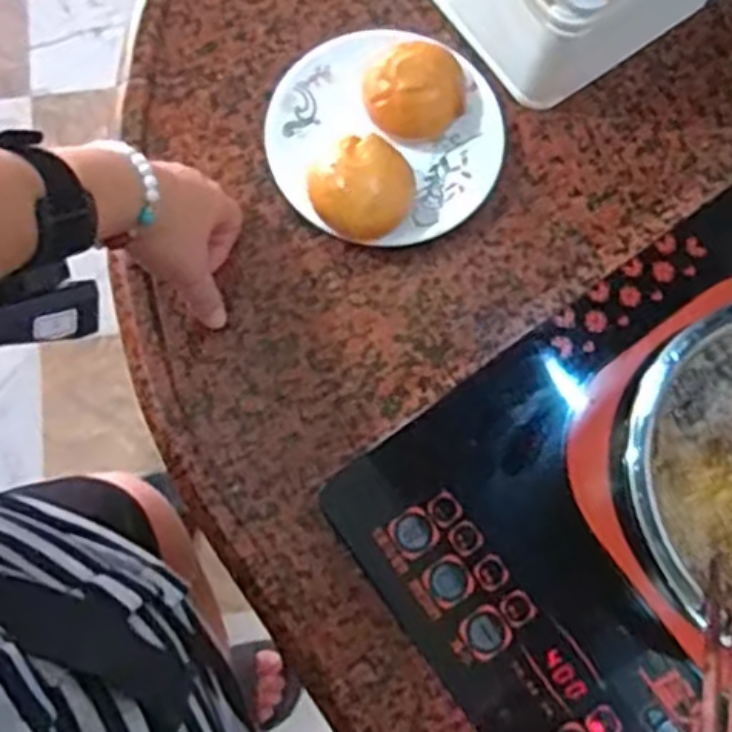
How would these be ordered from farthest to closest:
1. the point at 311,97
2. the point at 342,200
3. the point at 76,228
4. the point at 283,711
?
the point at 283,711 → the point at 311,97 → the point at 342,200 → the point at 76,228

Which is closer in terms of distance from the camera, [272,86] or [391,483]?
[391,483]

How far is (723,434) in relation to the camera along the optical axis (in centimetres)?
51.7

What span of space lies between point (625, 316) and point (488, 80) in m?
0.196

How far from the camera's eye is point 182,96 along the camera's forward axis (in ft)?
2.063

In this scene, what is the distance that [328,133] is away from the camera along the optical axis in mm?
624

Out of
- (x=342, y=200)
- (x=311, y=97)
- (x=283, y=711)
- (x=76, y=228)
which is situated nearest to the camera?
(x=76, y=228)

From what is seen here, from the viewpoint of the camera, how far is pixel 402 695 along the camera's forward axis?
55.3 cm

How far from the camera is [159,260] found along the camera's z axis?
0.509 m

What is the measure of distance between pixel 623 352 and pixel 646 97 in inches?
7.72

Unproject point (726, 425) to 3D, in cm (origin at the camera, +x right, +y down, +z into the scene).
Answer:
(20.0, 3.2, 52.0)

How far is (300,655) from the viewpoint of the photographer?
1.807ft

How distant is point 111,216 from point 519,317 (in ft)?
0.899

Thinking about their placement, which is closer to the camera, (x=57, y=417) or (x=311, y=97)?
(x=311, y=97)

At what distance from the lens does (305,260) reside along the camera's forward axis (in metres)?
0.607

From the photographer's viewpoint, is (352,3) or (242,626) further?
(242,626)

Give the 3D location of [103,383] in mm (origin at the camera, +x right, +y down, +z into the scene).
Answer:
(-384, 25, 1353)

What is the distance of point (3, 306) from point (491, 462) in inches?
11.36

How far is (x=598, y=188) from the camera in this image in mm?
632

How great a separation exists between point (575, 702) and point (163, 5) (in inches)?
20.72

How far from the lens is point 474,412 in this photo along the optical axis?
0.564 m

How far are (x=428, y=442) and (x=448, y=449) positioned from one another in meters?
0.013

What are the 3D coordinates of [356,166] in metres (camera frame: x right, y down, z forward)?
(-0.006, -0.123, 0.564)
